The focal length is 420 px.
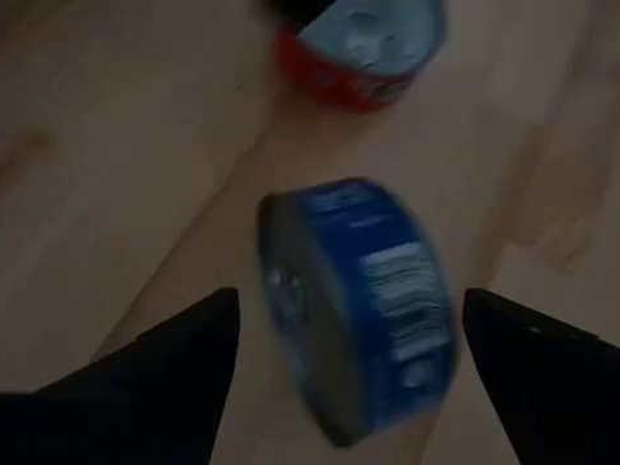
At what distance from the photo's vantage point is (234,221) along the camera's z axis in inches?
7.54

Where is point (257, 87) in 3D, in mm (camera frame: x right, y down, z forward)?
(-27, -74, 215)

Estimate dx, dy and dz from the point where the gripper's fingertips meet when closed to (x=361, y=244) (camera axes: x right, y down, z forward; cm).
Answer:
(0.1, -1.7, 0.1)

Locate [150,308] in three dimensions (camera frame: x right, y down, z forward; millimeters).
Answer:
(-66, 31, 174)

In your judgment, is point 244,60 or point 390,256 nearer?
point 390,256

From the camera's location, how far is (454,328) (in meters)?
0.111

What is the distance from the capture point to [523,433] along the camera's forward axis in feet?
0.264

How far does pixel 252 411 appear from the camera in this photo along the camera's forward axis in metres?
0.170

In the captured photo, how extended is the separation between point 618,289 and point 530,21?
17.9 centimetres

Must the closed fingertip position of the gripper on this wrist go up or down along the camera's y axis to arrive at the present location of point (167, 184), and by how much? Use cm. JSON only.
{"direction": "up", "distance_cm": 4.2}

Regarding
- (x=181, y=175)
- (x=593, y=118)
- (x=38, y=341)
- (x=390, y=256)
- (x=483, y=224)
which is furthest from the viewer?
(x=593, y=118)

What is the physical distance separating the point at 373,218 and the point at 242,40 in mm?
153

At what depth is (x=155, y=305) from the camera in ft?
0.572

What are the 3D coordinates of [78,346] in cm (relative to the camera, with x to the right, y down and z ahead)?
(-9.1, 4.5, 16.4)

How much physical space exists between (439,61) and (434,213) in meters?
0.097

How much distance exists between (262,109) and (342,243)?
4.90 inches

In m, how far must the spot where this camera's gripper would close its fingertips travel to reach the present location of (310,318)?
0.023

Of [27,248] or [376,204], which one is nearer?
[376,204]

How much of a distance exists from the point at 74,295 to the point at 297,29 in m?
0.151

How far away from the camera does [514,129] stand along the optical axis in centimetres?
24.2

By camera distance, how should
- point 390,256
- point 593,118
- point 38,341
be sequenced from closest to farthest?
point 390,256 → point 38,341 → point 593,118

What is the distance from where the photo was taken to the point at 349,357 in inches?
4.29

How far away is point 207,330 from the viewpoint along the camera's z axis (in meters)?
0.083

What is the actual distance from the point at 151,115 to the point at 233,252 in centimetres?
7.6

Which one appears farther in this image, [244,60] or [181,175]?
[244,60]

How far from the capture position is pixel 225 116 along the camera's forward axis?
0.206 m

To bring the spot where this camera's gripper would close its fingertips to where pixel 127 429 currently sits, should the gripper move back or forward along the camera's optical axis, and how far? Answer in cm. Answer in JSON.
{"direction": "back", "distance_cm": 5.3}
